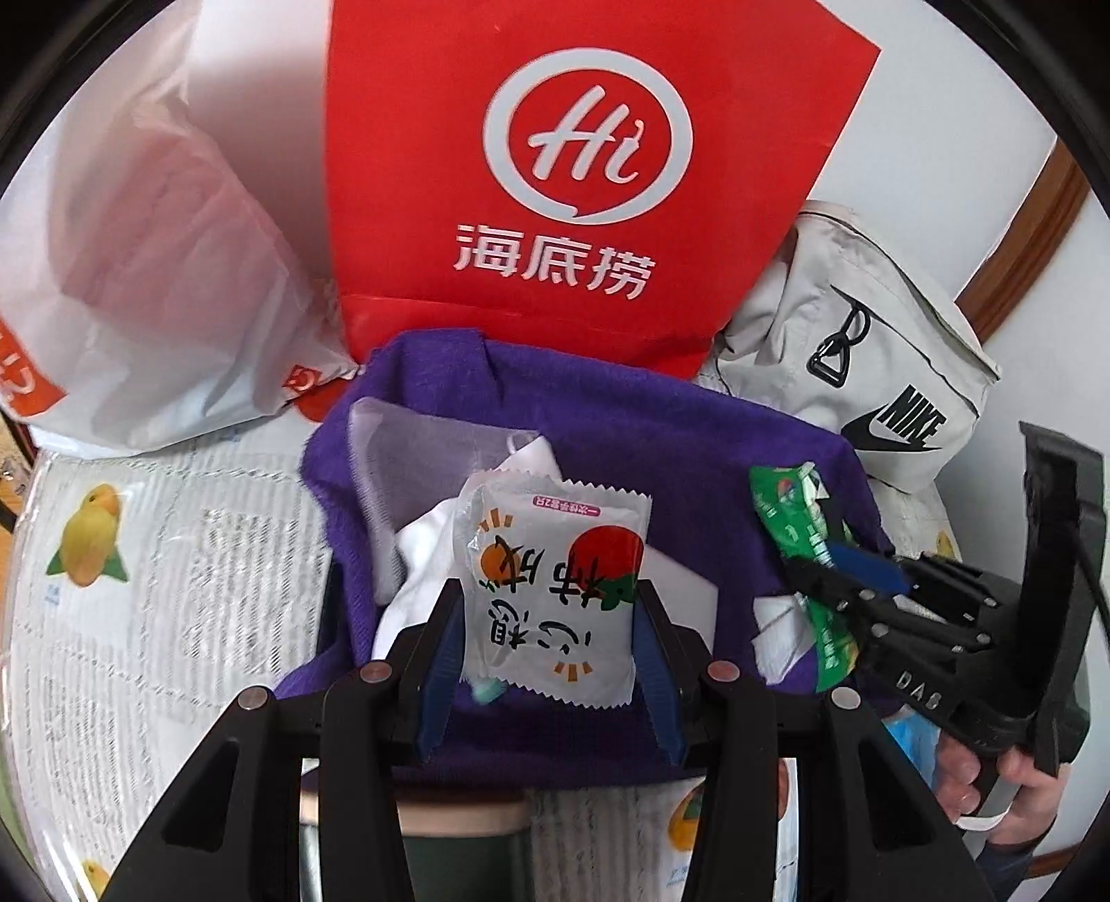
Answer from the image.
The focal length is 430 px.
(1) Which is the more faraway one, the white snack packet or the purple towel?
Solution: The purple towel
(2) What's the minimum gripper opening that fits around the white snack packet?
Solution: Approximately 4.8 centimeters
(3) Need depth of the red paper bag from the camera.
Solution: Approximately 14.5 centimeters
